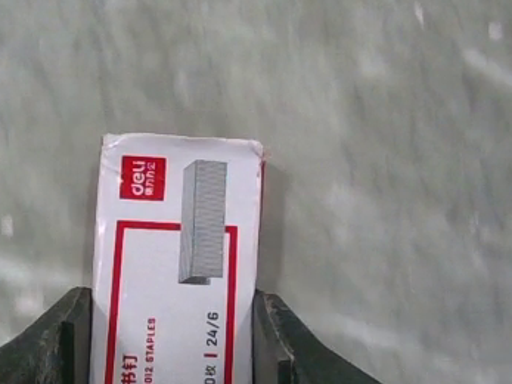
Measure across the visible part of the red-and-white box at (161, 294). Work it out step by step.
True size ≈ 3.4 cm
Edge pixels: (94, 291), (251, 298)
Apparent size = √((251 - 94)² + (298 - 291)²) = 157 px
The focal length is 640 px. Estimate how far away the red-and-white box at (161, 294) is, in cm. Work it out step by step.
Distance from the camera = focal length · true size / apparent size = 640 · 3.4 / 157 = 13.9 cm
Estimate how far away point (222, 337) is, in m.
0.139
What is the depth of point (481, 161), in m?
0.165
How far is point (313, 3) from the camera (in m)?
0.169
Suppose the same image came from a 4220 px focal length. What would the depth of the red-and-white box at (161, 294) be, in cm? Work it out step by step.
Distance from the camera = focal length · true size / apparent size = 4220 · 3.4 / 157 = 91.4 cm
